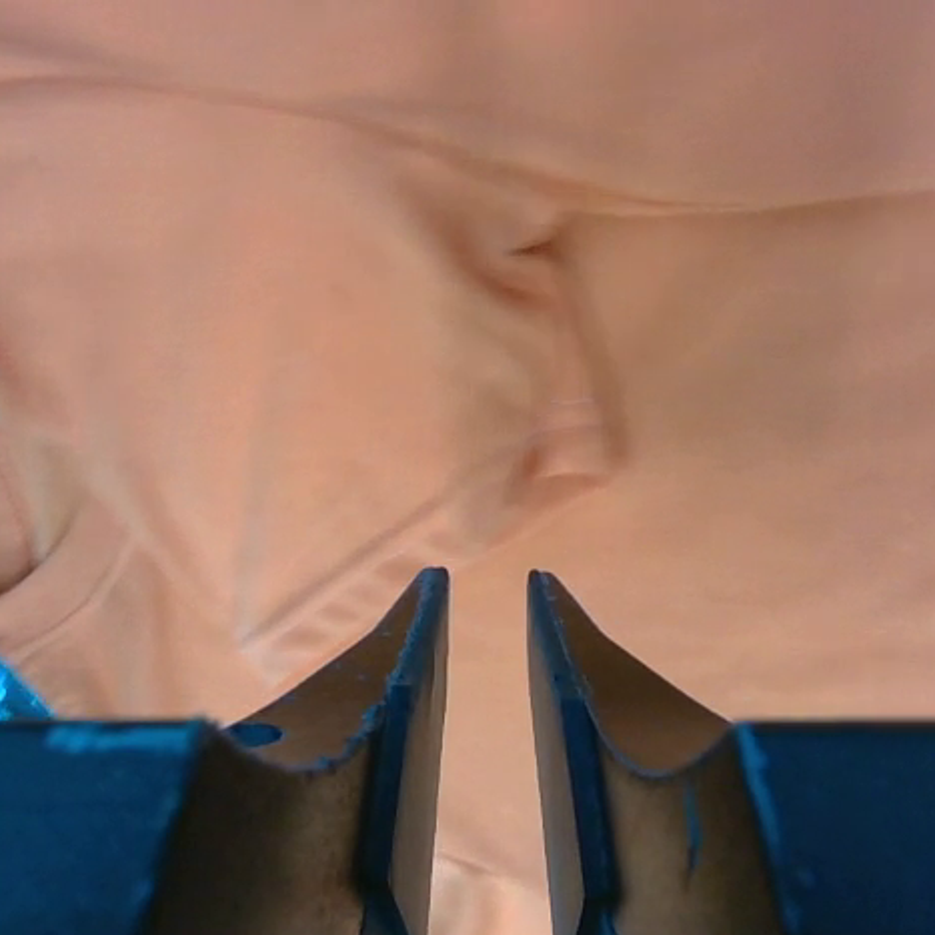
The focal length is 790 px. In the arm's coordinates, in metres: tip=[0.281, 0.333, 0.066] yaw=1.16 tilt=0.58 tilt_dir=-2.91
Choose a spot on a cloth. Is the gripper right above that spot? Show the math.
Cloth: pixel (701, 309)
Where the gripper would land: (568, 482)
Offset right in the image ≈ 0.029 m
Offset up in the image ≈ 0.044 m
Image right, in the arm's axes = (cos(yaw), sin(yaw)) = (cos(1.16), sin(1.16)) = (0.399, 0.917)
Image up, in the arm's axes = (-sin(yaw), cos(yaw)) = (-0.917, 0.399)
Move = offset right * image right + offset up * image up = 0.029 * (0.399, 0.917) + 0.044 * (-0.917, 0.399) = (-0.029, 0.044) m
Target = tip + move = (0.281, 0.333) + (-0.029, 0.044) = (0.252, 0.377) m
Length of the move = sqrt((-0.029)^2 + 0.044^2) = 0.053 m
Lined up (within 0.02 m)? 0.053 >= 0.02, so no
